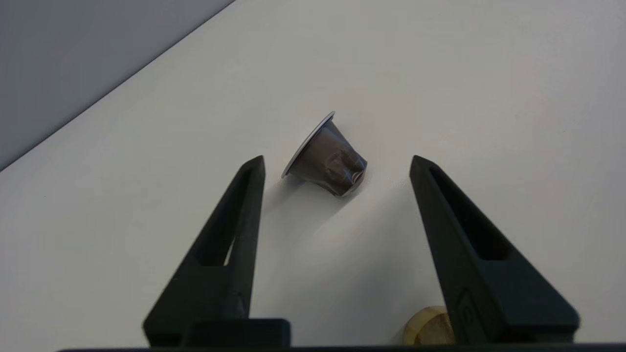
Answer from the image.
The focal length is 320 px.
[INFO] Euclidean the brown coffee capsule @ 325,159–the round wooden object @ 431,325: 75 mm
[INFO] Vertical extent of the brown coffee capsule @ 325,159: 31 mm
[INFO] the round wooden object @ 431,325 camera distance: 116 mm
